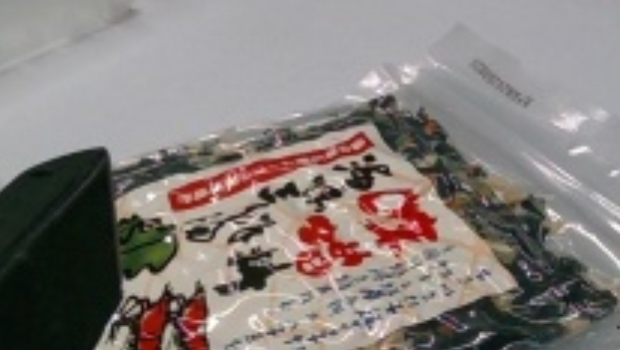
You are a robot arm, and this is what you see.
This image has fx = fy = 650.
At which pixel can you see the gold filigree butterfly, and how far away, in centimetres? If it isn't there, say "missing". missing
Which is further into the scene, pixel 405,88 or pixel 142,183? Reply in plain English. That's pixel 405,88.
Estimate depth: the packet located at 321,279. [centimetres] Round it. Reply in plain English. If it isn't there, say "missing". Close to 19 cm.
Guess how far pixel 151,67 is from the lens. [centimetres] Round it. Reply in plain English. About 37 cm.
